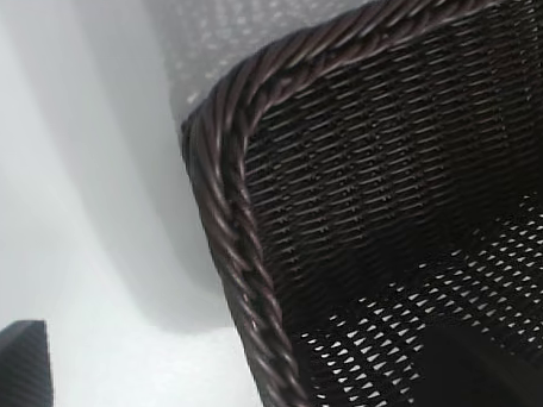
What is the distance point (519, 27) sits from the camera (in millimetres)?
348

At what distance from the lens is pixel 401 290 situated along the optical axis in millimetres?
345

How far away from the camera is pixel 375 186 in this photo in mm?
331

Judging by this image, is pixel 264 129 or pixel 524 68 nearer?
pixel 264 129

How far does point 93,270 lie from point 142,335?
0.133 ft

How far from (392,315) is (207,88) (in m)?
0.154

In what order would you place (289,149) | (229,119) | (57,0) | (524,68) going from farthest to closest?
(524,68)
(289,149)
(57,0)
(229,119)

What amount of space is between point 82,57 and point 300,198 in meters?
0.123

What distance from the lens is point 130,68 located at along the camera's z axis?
0.271 m

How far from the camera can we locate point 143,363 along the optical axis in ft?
0.958

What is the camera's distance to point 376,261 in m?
0.340

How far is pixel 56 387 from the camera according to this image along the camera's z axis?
0.273 m

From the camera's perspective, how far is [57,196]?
0.863 feet

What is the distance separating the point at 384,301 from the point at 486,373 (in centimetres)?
24.3

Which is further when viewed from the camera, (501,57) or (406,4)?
(501,57)

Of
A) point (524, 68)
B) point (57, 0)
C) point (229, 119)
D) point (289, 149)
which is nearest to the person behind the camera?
point (229, 119)

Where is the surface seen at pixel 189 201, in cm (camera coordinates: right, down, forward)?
(-3.9, -0.1, 29.4)

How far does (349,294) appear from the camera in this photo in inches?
13.16

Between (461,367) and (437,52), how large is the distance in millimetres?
248

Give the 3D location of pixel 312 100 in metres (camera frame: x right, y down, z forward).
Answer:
(0.020, -0.050, 0.301)

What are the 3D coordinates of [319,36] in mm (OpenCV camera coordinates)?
(14, -49, 184)

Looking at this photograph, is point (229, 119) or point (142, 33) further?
point (142, 33)

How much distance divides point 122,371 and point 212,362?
0.155 feet
